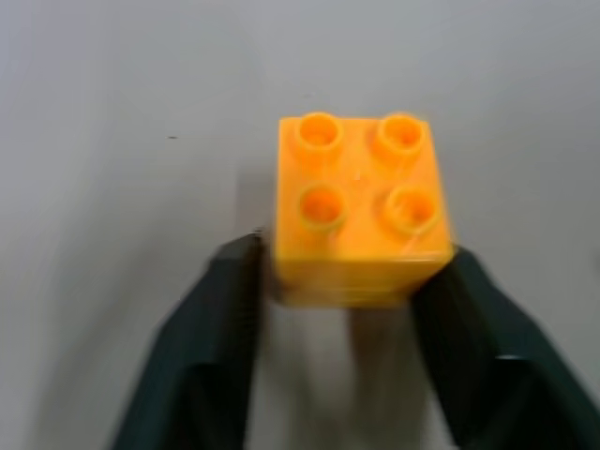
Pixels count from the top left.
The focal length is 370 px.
the point at 76,332 depth (from camera) - 0.095 m
greater camera distance (the yellow-orange cube at 358,206, the point at 193,169) - The point at 193,169
the point at 260,275 depth value - 0.101 m
